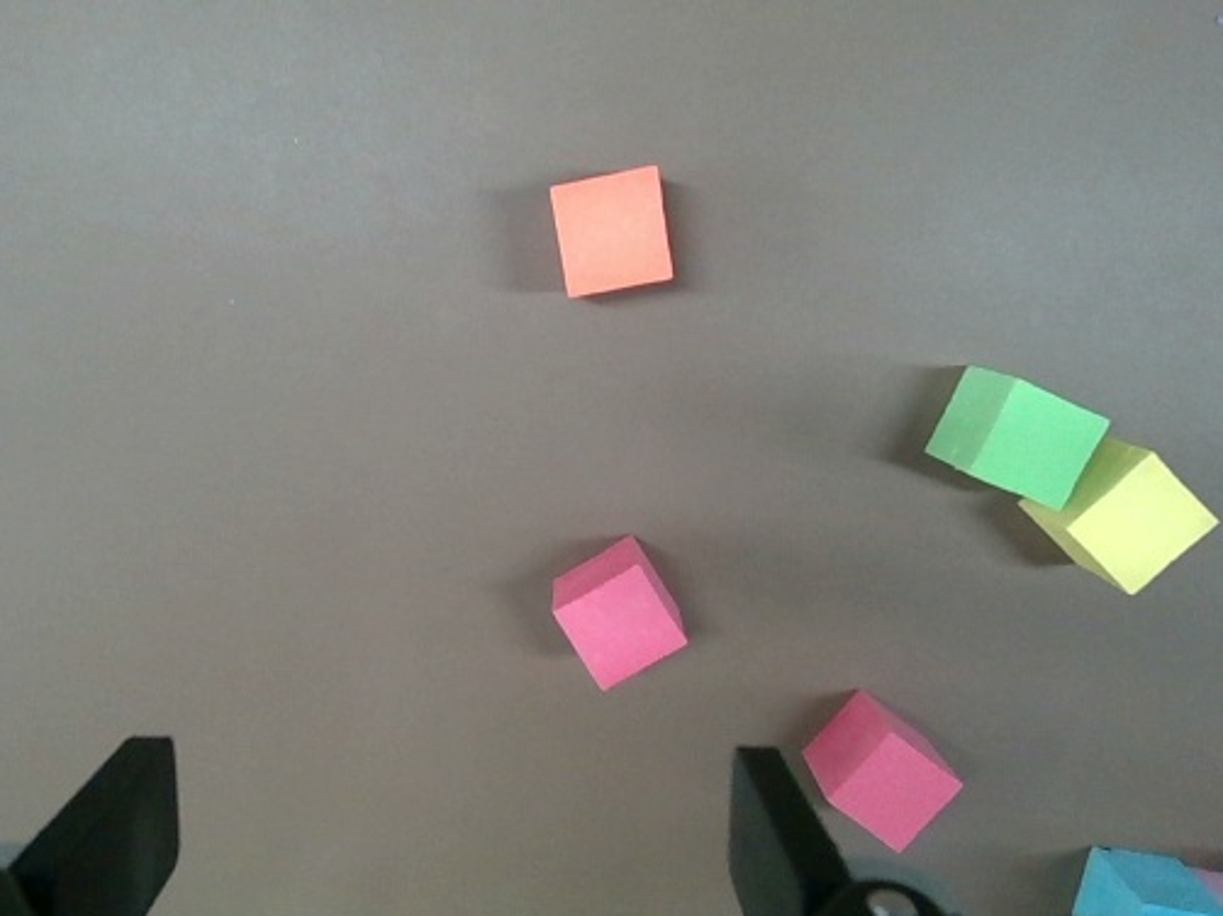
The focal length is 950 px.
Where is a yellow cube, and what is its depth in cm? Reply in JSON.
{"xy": [1126, 520], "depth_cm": 53.7}
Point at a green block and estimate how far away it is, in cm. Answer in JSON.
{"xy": [1012, 434], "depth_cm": 53.1}
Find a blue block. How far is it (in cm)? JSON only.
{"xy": [1131, 890], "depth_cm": 60.2}
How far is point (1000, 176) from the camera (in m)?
0.560
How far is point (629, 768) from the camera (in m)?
0.648
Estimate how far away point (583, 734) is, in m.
0.645
